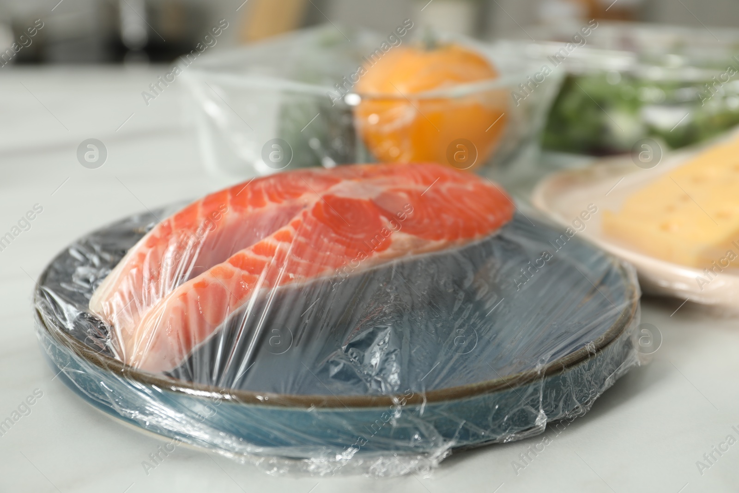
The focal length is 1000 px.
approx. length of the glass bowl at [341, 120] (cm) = 19.3
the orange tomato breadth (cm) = 7.5
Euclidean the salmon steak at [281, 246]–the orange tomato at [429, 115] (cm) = 16.8
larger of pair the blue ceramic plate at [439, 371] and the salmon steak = blue ceramic plate
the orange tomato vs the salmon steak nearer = salmon steak
